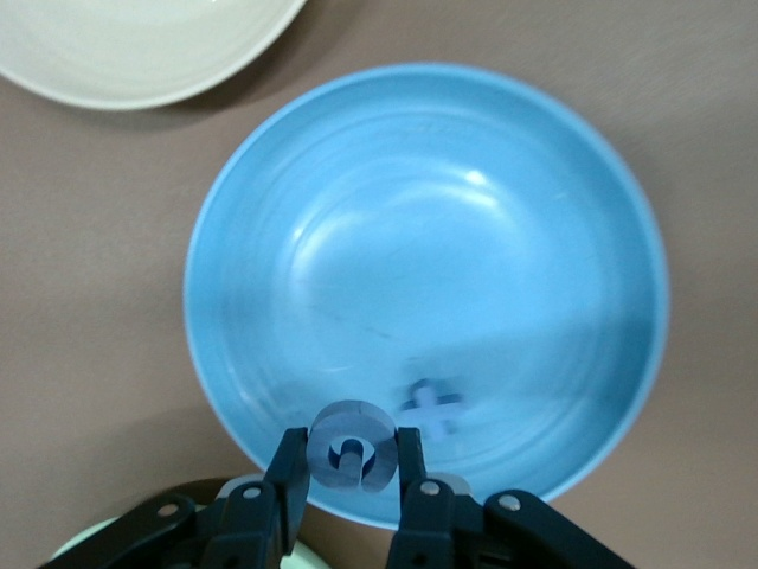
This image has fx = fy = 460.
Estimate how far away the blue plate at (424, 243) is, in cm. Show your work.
True size ≈ 19.3 cm
Edge pixels: (193, 240), (667, 313)
Apparent size = sqrt((667 - 193)^2 + (313 - 240)^2) = 480 px
Depth = focal length * true size / apparent size = 460 * 19.3 / 480 = 18.5 cm
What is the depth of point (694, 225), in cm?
19.7
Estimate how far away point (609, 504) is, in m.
0.225
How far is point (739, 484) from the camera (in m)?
0.217
